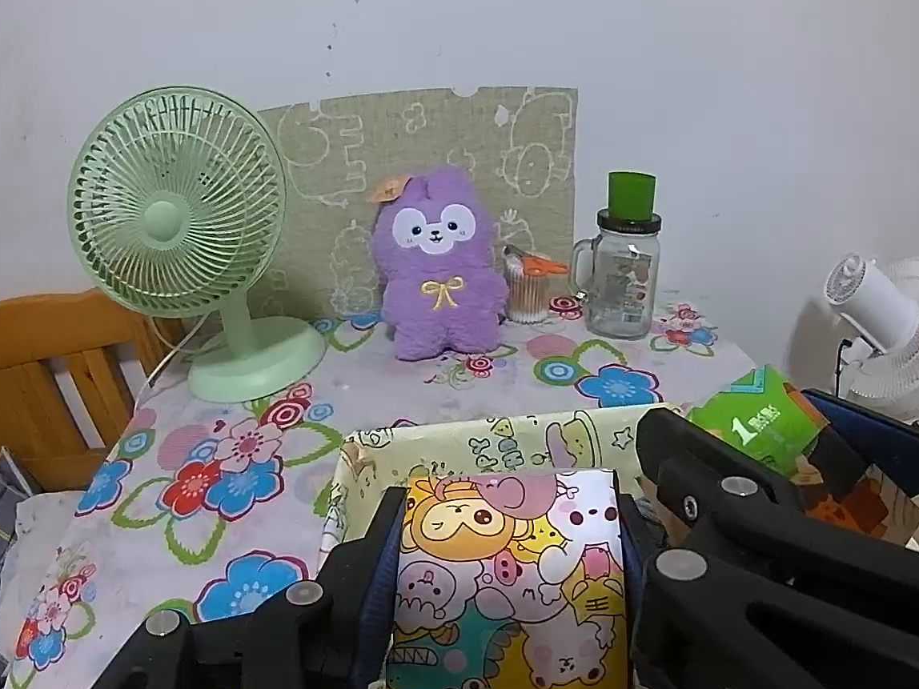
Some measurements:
1. the purple plush, width
(Unit: inches) Tell me briefly.
4.7 inches, roughly.
2. Say how far the white floor fan at (911, 310) is from the purple plush at (431, 238). (Unit: inches) Answer in a sentence.
I'd say 28.0 inches.
